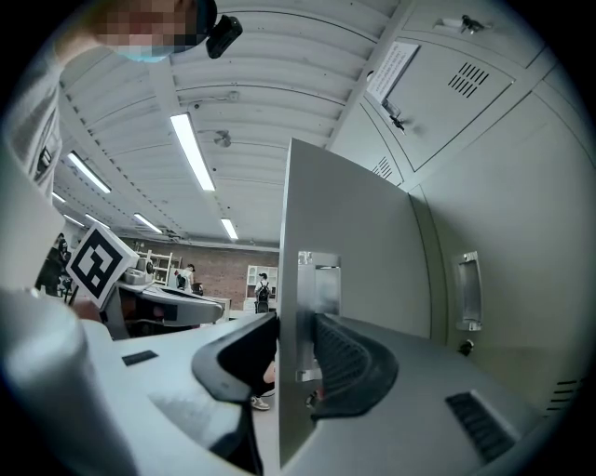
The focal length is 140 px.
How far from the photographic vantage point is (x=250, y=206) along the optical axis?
114.01 inches

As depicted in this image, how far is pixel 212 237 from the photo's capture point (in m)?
4.366

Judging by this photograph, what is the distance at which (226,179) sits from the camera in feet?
6.927

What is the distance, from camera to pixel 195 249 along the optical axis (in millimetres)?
4343

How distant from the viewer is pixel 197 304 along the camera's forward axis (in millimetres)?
139

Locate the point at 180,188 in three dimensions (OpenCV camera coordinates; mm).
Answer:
(-2244, -1051, 2126)

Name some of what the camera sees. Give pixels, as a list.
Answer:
- shiny metal latch plate [317, 278]

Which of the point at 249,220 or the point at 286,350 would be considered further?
the point at 249,220

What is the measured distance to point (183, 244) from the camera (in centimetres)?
424.3

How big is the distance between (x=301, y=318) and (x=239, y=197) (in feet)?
9.535

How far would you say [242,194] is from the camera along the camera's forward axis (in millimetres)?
2516

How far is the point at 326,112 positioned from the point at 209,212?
3.087 m

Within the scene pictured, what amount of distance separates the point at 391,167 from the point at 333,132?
1551 mm

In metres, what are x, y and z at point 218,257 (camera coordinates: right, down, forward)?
(-2.725, 0.479, 4.448)

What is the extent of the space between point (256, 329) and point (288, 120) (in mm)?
1862

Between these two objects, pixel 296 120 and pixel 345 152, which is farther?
pixel 296 120

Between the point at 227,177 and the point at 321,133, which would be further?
the point at 227,177

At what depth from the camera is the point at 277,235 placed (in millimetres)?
4351
